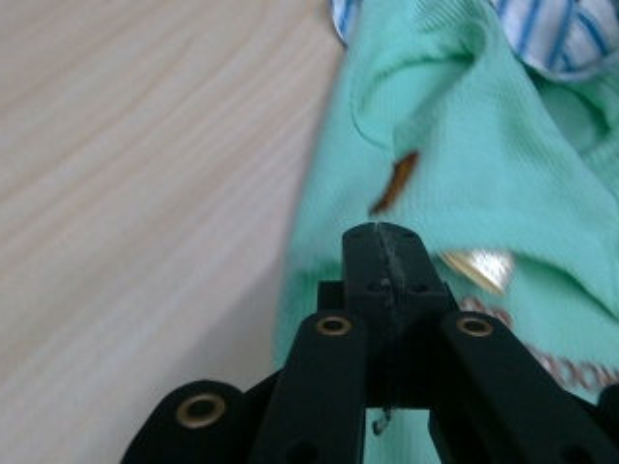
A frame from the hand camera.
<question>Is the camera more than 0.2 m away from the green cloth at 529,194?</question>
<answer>No</answer>
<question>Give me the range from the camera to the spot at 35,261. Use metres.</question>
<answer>0.154 m</answer>
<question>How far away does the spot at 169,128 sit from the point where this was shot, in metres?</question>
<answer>0.179 m</answer>
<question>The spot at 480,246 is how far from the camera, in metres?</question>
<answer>0.139 m</answer>
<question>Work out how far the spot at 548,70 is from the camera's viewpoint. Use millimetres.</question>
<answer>168 mm</answer>
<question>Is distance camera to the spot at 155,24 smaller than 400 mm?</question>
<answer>Yes</answer>
